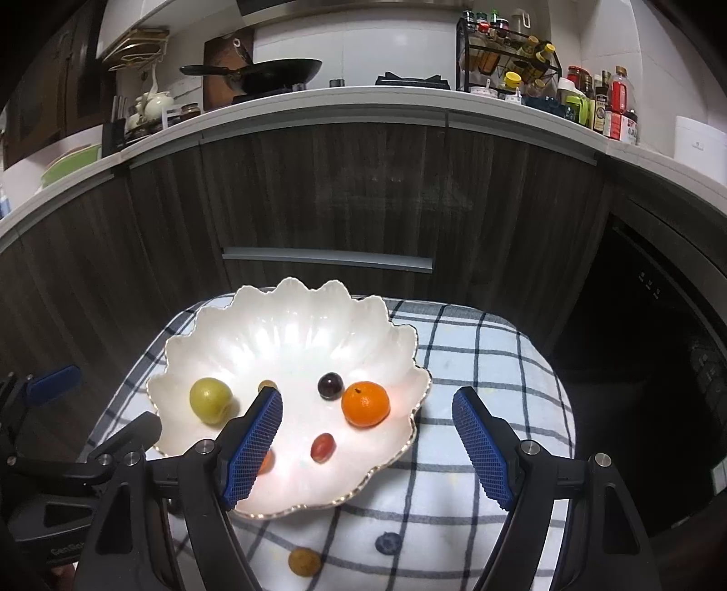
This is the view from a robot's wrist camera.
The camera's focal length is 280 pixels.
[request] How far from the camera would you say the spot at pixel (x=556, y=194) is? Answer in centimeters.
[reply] 46.9
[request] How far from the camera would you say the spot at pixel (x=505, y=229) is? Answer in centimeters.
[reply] 55.2
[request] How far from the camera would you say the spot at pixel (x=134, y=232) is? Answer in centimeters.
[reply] 68.9
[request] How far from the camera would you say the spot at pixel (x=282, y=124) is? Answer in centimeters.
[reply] 48.3
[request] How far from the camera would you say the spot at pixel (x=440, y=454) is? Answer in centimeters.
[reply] 24.3
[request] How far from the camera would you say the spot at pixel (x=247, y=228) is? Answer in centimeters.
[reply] 66.2
